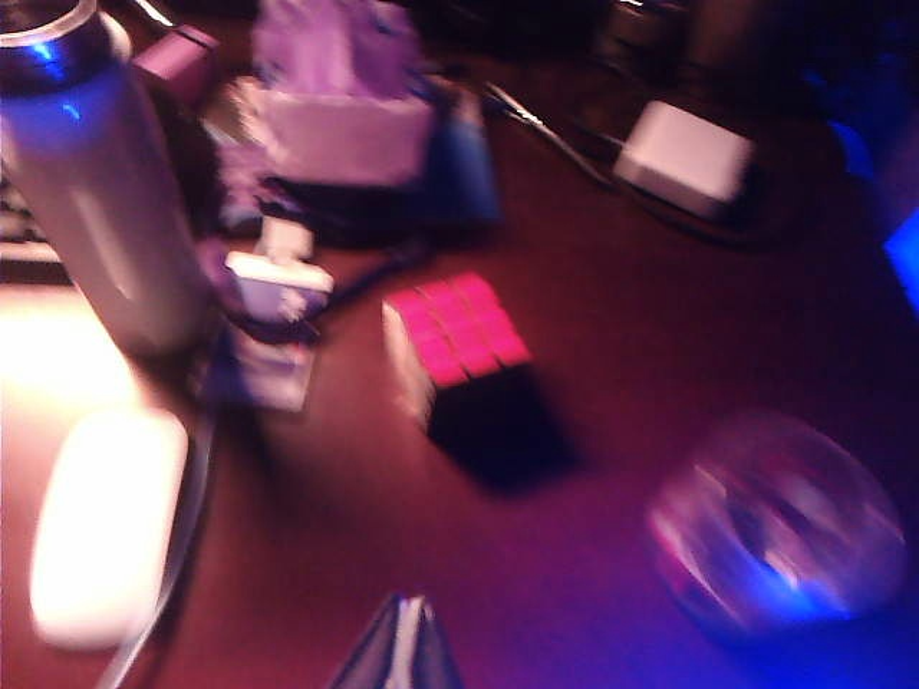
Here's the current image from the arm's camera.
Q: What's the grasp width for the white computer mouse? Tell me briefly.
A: The estimated width of the white computer mouse is 61 millimetres.
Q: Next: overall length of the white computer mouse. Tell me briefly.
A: The longest side of the white computer mouse is approximately 123 millimetres.
